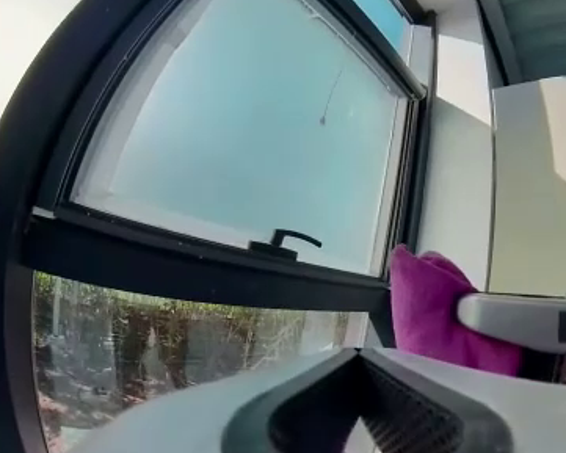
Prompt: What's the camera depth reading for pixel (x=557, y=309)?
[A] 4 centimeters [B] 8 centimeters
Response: B

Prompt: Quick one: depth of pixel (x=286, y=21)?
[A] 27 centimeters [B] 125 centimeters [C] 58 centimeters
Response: C

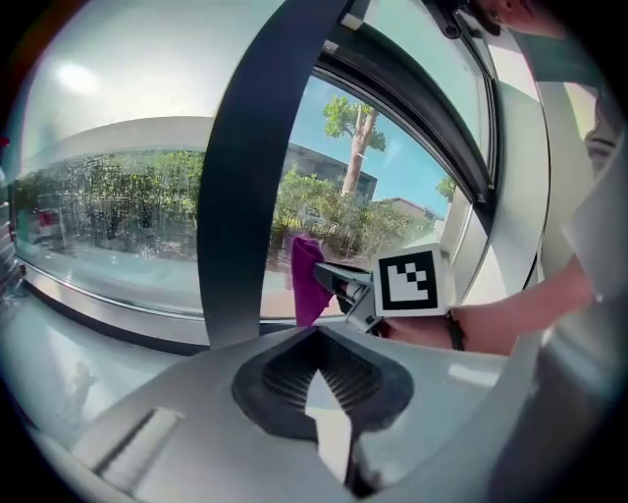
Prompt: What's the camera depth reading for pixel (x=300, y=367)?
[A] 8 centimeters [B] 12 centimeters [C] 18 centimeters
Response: A

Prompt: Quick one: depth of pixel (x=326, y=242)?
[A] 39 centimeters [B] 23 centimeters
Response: A

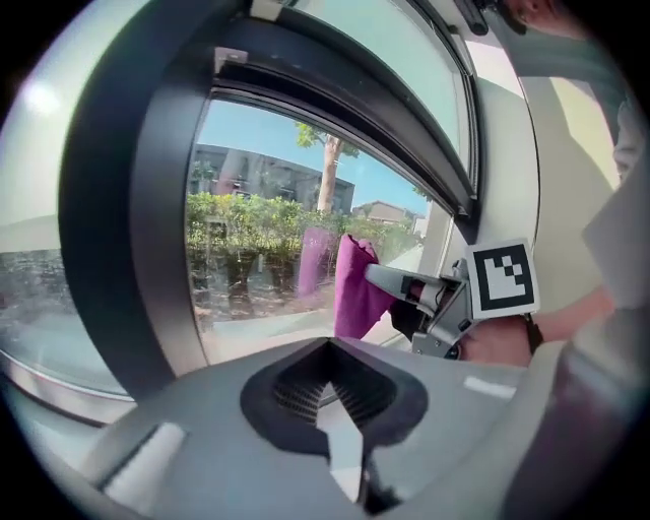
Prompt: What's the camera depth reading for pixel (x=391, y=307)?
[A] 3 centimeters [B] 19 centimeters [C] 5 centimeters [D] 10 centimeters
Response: B

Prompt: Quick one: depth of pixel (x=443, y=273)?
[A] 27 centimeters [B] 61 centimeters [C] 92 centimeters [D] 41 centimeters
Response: B

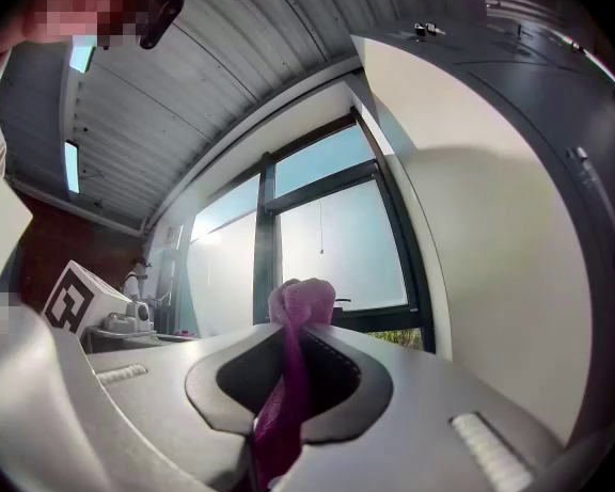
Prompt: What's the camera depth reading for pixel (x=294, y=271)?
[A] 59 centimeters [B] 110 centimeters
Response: B

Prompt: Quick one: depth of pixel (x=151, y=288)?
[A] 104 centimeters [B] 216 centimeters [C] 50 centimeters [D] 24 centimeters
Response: B

